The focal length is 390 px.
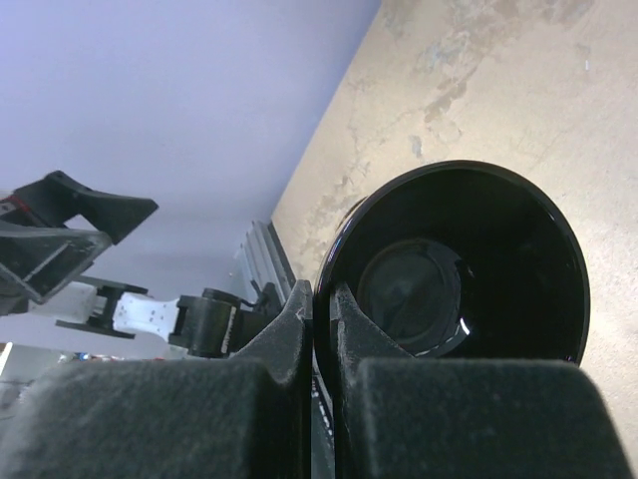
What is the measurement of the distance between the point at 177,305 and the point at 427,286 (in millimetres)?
423

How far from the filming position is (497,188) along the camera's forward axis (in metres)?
0.151

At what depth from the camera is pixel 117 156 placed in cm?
65.5

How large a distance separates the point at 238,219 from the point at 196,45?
31.4 centimetres

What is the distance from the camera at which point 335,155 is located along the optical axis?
1.988 ft

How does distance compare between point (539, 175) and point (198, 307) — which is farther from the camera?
point (198, 307)

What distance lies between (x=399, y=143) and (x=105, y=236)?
33.2 cm

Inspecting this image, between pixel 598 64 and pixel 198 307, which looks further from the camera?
pixel 198 307

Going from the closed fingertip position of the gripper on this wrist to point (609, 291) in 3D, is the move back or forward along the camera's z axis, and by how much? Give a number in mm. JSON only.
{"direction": "forward", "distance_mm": 91}

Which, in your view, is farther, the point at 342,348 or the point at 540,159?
the point at 540,159

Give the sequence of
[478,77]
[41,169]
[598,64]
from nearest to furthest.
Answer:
[598,64] < [478,77] < [41,169]

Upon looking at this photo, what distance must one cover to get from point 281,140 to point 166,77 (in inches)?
8.41

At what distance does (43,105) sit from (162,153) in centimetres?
17.9

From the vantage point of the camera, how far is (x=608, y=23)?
0.290m

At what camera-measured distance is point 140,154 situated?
66.4 centimetres

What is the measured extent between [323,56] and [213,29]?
0.599 feet

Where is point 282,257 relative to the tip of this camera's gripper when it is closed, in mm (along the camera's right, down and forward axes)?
(-72, 7, 519)

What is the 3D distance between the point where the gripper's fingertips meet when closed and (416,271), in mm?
62

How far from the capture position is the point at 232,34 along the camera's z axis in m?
0.614

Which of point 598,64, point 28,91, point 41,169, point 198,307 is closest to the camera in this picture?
point 598,64

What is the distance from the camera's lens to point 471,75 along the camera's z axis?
0.400m

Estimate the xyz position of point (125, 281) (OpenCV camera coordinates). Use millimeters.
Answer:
(-399, 74, 774)

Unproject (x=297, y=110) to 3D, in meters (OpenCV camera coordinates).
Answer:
(-0.050, -0.241, 0.702)

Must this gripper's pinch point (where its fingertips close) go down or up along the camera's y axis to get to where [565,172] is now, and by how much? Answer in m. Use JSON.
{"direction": "up", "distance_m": 0.069}

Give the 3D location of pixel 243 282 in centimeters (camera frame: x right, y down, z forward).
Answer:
(-16.2, 7.5, 77.7)

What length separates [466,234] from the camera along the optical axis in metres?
0.178

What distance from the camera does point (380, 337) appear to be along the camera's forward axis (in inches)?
3.51
